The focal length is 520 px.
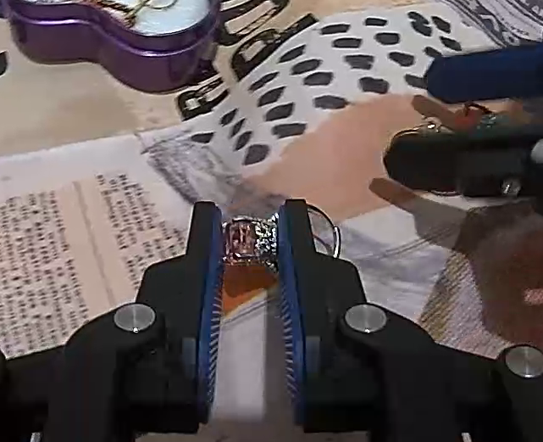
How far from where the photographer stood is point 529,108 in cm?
19.0

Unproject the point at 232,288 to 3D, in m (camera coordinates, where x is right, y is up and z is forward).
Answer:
(-0.011, -0.019, 0.143)

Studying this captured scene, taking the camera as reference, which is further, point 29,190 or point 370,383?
point 29,190

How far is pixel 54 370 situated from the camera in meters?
0.078

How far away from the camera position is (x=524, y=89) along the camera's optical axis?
0.151m

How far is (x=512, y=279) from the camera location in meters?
0.147

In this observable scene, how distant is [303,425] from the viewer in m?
0.079

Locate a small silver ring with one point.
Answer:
(250, 237)

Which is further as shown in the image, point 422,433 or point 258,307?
point 258,307

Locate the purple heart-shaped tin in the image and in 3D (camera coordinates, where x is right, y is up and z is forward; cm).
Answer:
(117, 3), at (-6.6, 9.0, 20.0)

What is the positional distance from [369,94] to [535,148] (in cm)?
8.0

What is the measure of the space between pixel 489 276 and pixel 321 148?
67 millimetres

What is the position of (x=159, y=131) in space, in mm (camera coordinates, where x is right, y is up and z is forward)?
(-46, 36, 208)

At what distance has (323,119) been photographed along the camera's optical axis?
173 millimetres

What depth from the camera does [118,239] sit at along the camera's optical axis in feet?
0.585

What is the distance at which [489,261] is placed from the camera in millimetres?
150

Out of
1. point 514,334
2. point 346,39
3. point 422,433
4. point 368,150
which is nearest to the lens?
point 422,433

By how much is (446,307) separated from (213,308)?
0.250 feet

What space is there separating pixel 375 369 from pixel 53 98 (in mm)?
183
